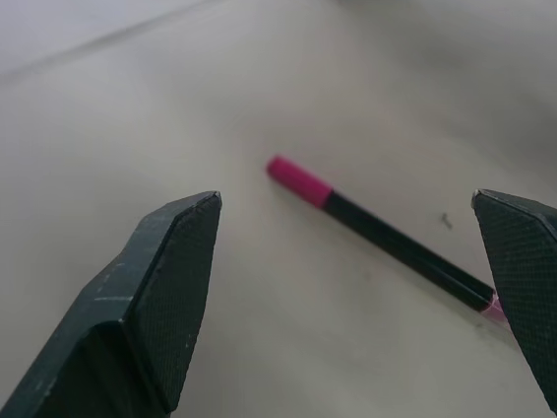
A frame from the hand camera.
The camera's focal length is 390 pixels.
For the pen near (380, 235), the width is 1.1 centimetres.
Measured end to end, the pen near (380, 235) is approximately 11.2 centimetres.
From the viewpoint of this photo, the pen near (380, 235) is 16.6 centimetres away.
